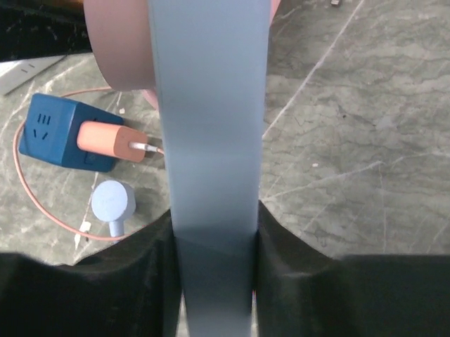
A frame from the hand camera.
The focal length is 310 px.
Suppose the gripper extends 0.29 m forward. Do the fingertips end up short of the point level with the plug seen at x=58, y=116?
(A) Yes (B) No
B
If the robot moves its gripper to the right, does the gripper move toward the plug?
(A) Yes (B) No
B
